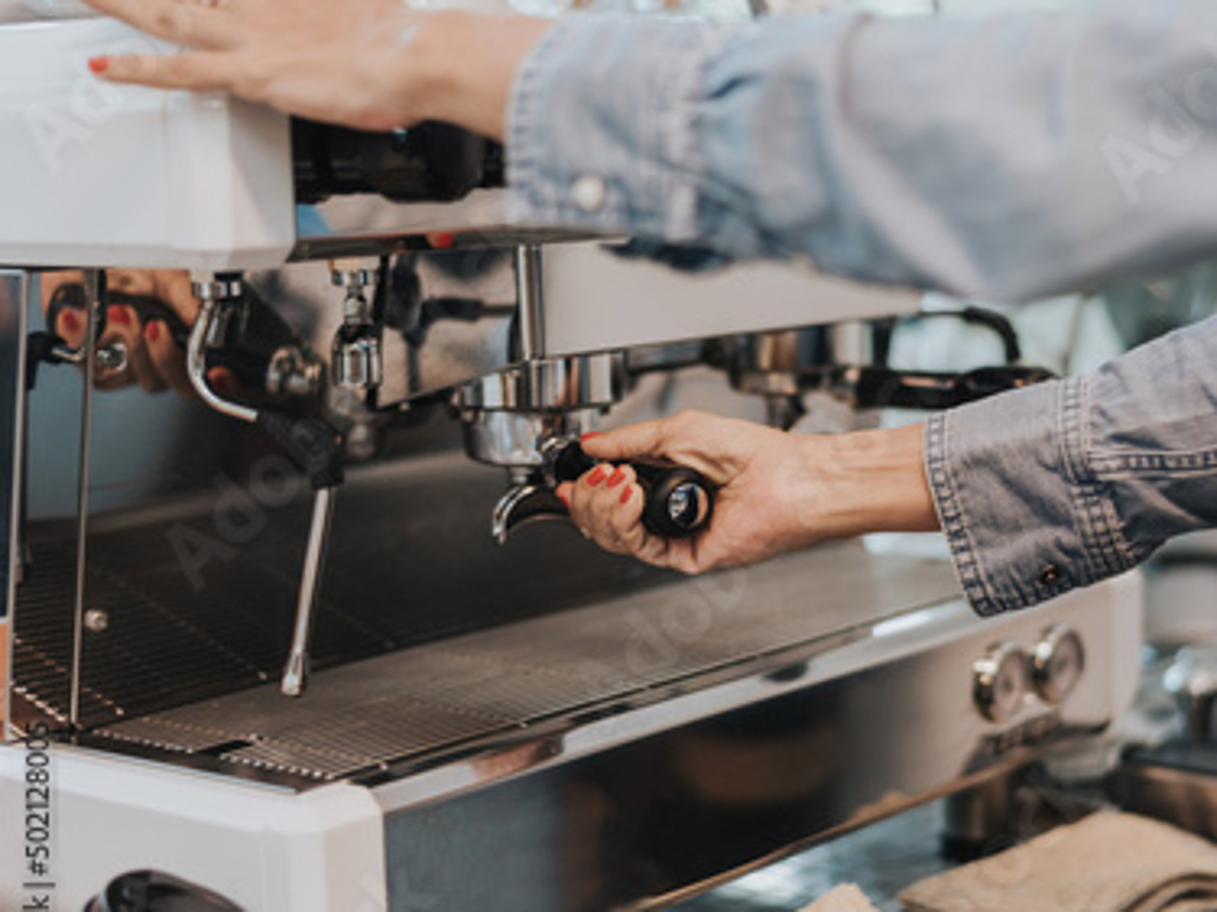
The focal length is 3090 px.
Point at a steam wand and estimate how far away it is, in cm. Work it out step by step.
Location: (293, 443)
Endpoints: (215, 277), (303, 689)
Size in the image = sqrt((303 - 215)^2 + (689 - 277)^2) = 421 px
Actual size: about 20.8 cm
Distance = focal length * actual size / size in the image = 3090 * 20.8 / 421 = 152.7 cm
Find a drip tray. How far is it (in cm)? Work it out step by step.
Location: (543, 670)
Endpoints: (95, 741), (946, 572)
Size in the image = sqrt((946 - 95)^2 + (741 - 572)^2) = 868 px
Actual size: about 48.1 cm
Distance = focal length * actual size / size in the image = 3090 * 48.1 / 868 = 171.2 cm
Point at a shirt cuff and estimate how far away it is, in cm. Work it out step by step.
Location: (1023, 498)
Endpoints: (991, 400), (1056, 592)
Size in the image = sqrt((1056 - 991)^2 + (592 - 400)^2) = 203 px
Actual size: about 10.5 cm
Distance = focal length * actual size / size in the image = 3090 * 10.5 / 203 = 159.8 cm
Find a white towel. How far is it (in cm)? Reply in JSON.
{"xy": [1095, 884], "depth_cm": 177.8}
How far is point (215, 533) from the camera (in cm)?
167.0
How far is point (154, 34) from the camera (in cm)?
140.9
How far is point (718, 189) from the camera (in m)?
1.316
